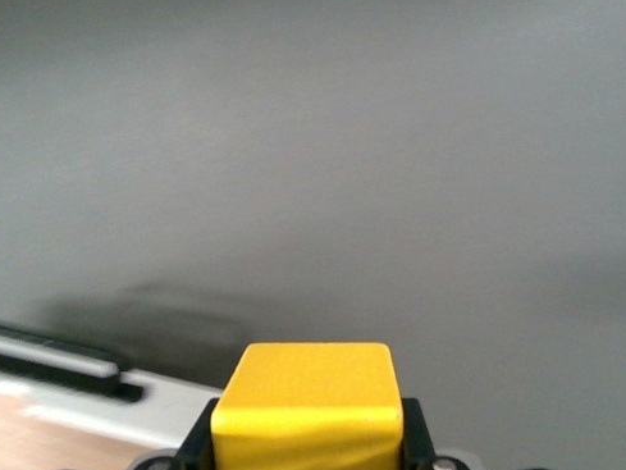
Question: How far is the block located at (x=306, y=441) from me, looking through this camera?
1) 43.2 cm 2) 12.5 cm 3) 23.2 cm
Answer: 2) 12.5 cm

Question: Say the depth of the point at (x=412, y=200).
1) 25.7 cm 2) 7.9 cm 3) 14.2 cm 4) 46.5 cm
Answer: 4) 46.5 cm

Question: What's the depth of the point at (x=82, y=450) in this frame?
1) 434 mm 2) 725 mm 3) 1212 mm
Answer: 1) 434 mm

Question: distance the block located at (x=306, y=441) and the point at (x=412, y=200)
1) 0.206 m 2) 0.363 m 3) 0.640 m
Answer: 2) 0.363 m

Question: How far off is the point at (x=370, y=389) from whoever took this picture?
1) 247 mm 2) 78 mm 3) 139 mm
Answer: 3) 139 mm

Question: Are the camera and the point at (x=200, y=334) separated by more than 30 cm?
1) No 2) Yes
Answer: 2) Yes

